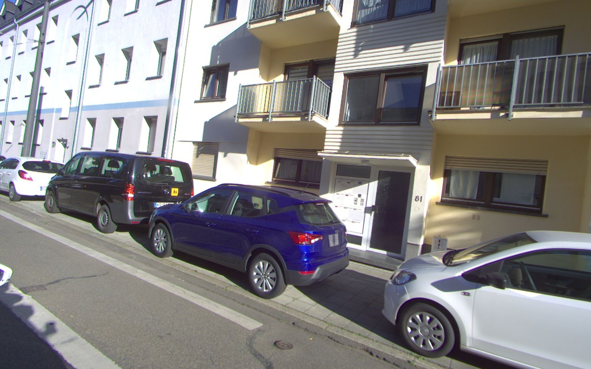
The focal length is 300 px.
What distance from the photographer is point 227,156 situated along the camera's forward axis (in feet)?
34.1

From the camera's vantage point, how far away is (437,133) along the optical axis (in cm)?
723

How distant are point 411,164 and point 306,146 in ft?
11.5

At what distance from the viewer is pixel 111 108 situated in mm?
14254

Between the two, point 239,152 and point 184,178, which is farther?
point 239,152

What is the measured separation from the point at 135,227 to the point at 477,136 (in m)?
8.88

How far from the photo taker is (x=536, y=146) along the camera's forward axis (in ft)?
21.1

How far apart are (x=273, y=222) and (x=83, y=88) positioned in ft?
53.6

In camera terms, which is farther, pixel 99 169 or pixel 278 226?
pixel 99 169

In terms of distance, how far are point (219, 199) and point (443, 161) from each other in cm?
539

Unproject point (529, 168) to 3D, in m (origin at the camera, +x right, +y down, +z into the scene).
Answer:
(5.03, -0.50, 6.55)

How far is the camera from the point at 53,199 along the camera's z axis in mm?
8823

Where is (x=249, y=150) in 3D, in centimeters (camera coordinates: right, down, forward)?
(-156, -135, 1000)

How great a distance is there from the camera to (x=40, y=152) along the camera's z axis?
18.2 m

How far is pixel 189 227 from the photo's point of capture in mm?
5318

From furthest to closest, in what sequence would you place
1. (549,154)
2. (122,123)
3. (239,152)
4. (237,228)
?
(122,123)
(239,152)
(549,154)
(237,228)

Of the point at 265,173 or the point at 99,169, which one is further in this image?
the point at 265,173

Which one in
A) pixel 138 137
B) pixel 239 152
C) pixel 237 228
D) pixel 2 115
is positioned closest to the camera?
pixel 237 228

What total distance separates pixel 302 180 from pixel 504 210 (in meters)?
5.55

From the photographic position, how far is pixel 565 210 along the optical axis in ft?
20.0

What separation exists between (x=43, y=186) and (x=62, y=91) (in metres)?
10.1

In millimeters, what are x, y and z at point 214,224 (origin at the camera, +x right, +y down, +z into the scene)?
(-1345, 497, 4930)

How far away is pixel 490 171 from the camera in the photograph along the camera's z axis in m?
6.87
